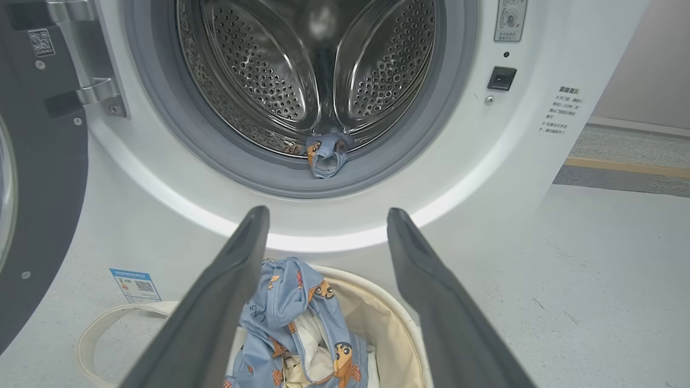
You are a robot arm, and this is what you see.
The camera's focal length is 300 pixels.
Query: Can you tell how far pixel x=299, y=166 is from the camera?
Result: 39.6 cm
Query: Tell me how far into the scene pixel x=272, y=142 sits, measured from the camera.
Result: 40.1 cm
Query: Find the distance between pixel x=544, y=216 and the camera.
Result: 95.9 cm
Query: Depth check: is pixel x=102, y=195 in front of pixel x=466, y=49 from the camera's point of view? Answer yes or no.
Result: no
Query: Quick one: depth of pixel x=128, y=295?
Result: 50.5 cm
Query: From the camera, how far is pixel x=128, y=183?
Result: 35.2 cm
